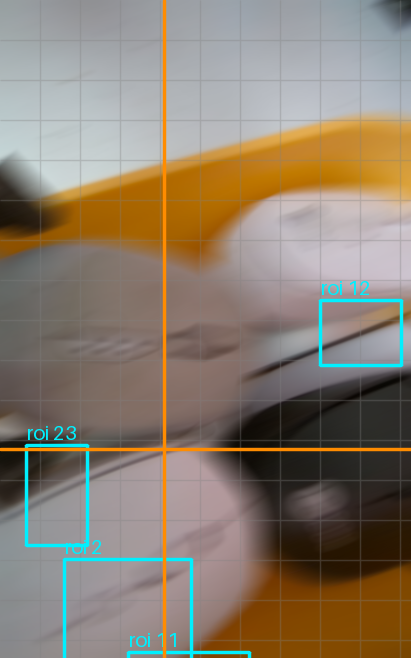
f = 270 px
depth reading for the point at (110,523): 75 millimeters.
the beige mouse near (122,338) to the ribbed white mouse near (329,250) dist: 87 millimeters.
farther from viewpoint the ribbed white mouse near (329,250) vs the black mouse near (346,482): The ribbed white mouse.
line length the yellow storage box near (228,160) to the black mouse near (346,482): 130 millimeters.
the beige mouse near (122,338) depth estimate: 85 millimeters.
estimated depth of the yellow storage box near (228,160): 118 millimeters.
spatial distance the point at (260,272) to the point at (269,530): 96 millimeters.
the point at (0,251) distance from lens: 112 millimeters.
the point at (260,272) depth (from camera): 118 millimeters.
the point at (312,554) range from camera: 87 millimeters.
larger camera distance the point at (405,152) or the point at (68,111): The point at (68,111).
